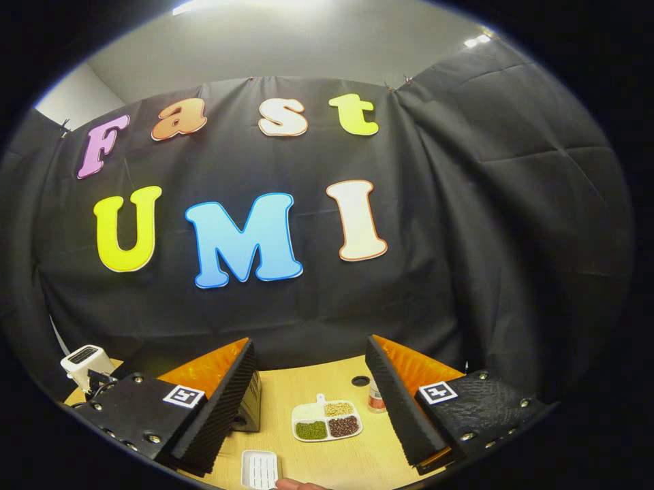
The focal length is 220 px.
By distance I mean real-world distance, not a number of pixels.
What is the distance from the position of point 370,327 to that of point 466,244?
47.3cm

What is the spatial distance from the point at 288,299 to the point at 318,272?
13.1 cm

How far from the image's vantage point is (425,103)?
692 mm

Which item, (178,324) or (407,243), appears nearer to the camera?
(178,324)

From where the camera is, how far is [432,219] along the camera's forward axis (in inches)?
30.07

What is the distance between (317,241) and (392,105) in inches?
32.75

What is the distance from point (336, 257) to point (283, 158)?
0.409m

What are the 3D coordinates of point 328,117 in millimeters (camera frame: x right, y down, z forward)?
(17, -562, 714)

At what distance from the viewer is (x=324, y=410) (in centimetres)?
38.3

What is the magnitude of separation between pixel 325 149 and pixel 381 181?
237mm

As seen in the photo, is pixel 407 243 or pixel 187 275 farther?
pixel 407 243

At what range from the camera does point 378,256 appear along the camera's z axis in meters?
0.719

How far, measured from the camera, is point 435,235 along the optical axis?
2.490ft

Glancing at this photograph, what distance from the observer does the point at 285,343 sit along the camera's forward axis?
2.028ft

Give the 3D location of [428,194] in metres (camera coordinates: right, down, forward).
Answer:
(0.399, -0.220, 0.765)

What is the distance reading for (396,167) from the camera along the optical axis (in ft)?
2.507

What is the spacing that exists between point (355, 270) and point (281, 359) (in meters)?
0.414

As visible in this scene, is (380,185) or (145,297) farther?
(380,185)

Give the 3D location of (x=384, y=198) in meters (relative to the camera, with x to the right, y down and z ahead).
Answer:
(0.206, -0.187, 0.742)

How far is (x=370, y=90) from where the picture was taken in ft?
2.594

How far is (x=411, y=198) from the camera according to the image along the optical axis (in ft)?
2.521
